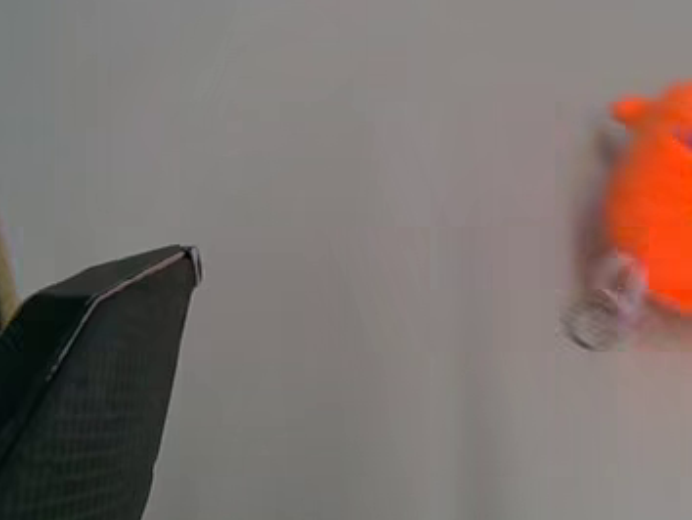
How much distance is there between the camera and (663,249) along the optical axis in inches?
9.00

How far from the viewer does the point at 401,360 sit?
0.260 meters

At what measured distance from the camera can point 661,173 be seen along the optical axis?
23.3cm

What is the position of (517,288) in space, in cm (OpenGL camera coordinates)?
(6.0, -1.0, -26.9)

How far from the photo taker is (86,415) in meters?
0.073

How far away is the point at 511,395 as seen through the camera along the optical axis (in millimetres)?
249

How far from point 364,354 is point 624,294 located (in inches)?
3.58

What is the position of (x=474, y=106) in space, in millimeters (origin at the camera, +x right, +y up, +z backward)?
(53, 64, -312)

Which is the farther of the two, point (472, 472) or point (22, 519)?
point (472, 472)

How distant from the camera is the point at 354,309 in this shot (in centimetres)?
27.0

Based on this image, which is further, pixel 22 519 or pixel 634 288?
pixel 634 288

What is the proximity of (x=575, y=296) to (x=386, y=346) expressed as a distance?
0.224 feet

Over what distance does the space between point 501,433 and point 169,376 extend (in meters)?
0.166

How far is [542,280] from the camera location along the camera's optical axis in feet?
0.884

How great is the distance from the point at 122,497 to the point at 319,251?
20.5cm

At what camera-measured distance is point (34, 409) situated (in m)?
0.065

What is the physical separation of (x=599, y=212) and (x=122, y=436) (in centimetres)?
23.4

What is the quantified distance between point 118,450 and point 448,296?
0.654 feet

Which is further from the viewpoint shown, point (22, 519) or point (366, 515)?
point (366, 515)

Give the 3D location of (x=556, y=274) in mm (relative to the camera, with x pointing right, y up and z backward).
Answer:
(75, -5, -270)

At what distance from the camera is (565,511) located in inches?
9.00
